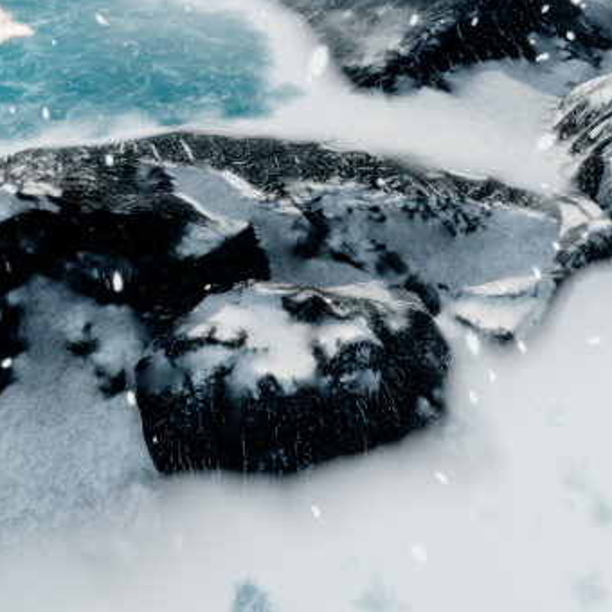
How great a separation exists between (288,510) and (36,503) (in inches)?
58.9

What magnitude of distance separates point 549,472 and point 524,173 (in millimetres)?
3216

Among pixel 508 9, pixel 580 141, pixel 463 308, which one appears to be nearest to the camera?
pixel 463 308

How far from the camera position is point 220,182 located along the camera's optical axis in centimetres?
483

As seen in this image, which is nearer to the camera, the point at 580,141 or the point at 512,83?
the point at 580,141

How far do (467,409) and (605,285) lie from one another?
191cm

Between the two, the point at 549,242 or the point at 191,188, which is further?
the point at 549,242

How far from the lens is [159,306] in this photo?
12.8ft

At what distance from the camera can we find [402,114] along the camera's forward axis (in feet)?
22.0

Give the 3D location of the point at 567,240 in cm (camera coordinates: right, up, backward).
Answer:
(225, 57, -526)

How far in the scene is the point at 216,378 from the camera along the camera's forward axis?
3.59 m

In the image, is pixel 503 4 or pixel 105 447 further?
pixel 503 4

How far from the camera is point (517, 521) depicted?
150 inches

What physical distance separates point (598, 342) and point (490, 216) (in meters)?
1.40

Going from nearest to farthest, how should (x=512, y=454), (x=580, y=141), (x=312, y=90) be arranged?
(x=512, y=454) < (x=580, y=141) < (x=312, y=90)

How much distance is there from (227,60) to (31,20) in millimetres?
3169

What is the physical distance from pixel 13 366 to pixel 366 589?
2535 mm

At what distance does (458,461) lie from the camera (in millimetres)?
3853

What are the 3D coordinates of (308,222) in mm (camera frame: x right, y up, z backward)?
(1, 679, -4720)

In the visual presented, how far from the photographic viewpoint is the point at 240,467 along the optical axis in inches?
139

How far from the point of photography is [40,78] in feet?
23.6

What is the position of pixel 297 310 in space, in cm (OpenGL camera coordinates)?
(-7, -3, -398)

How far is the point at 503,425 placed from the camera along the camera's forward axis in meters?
4.19
